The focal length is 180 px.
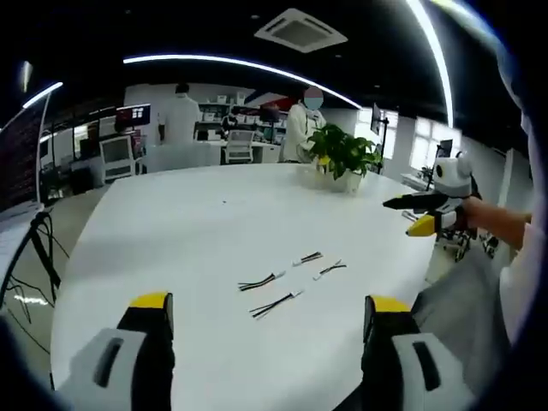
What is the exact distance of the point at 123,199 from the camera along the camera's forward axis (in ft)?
1.744

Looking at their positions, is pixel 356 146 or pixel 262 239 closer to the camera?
pixel 262 239

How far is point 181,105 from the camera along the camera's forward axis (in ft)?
6.456

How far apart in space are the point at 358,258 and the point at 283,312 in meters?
0.237

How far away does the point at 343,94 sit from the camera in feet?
14.927

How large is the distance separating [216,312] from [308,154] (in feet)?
5.039

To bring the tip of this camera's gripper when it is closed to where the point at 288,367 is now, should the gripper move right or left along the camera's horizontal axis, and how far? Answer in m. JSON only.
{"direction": "right", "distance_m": 0.022}

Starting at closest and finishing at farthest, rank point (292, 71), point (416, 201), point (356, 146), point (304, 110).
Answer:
point (416, 201) → point (356, 146) → point (304, 110) → point (292, 71)

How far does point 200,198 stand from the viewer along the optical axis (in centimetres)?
60.5

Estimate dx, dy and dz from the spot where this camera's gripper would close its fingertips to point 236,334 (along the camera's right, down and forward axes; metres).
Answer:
(-0.046, 0.113, 0.076)

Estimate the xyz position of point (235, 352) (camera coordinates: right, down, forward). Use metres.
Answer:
(-0.046, 0.175, 0.174)

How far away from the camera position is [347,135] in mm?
755

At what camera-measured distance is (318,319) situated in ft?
0.766

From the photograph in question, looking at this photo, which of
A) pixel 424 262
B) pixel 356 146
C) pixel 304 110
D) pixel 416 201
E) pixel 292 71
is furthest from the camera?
pixel 292 71

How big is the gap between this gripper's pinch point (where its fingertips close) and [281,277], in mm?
201

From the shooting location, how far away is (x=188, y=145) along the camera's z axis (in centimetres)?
100.8

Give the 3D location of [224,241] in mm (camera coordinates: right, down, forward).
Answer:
(-107, 65, 393)

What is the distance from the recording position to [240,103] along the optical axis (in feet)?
17.406

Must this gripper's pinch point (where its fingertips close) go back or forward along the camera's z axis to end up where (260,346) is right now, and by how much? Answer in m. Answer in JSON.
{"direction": "forward", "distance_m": 0.063}

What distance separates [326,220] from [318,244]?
14.9cm

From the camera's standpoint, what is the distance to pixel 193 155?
1033mm

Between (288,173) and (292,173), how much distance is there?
0.031 metres

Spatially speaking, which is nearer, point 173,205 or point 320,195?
point 173,205

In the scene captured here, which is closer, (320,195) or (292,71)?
(320,195)

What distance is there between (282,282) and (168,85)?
6.154 meters

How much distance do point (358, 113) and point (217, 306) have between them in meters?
6.788

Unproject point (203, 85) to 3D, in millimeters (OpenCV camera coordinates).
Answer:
(-2256, -4150, 4500)
